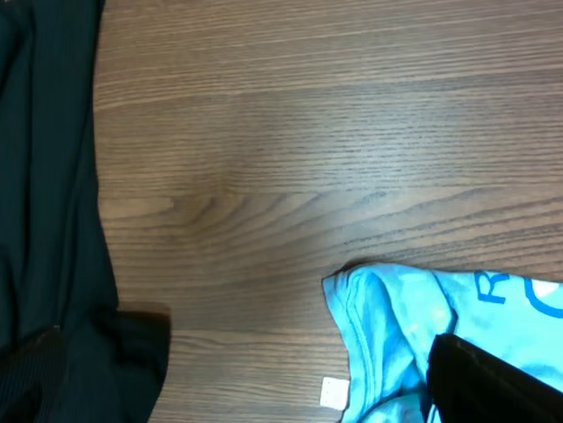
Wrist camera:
Camera distance of the spot at pixel (x=347, y=257)? No need to be exact. Use a full sentence.
From the viewpoint of this photo, the spot at pixel (x=347, y=257) is 0.34 m away.
Length of the straight line joining the spot at pixel (x=31, y=85) and the spot at pixel (x=347, y=257)? No need to be exact. Use a full sentence.
Between the spot at pixel (x=31, y=85) and the spot at pixel (x=347, y=257), the distance is 0.33 m.
Give me the direct distance from the spot at pixel (x=148, y=155) to the spot at pixel (x=117, y=74). No need to be exact. Use a full sentence.
Going straight from the spot at pixel (x=148, y=155) to the spot at pixel (x=117, y=74) covers 0.08 m.
Give me the range from the camera to the spot at pixel (x=241, y=155). No need to be exact. Use a full sentence.
The estimated depth of the spot at pixel (x=241, y=155) from the camera is 0.34 m.
what depth is the spot at pixel (x=117, y=74) at
No need to be exact. Use a full sentence.
The range from the camera to the spot at pixel (x=117, y=74) is 0.34 m.
What distance is the spot at pixel (x=195, y=109) from the camera at? No need to be exact. Use a full sentence.
In camera coordinates, the spot at pixel (x=195, y=109) has a depth of 0.34 m.
Between the spot at pixel (x=195, y=109) and the spot at pixel (x=241, y=155), what's the distance? No need to be exact. Use a full sentence.
The segment joining the spot at pixel (x=195, y=109) and the spot at pixel (x=241, y=155) has a length of 0.06 m.
At what distance from the camera does the spot at pixel (x=148, y=155) appear? No need to be exact. Use a full sentence.
Along the camera's viewing axis, the spot at pixel (x=148, y=155) is 0.34 m out.
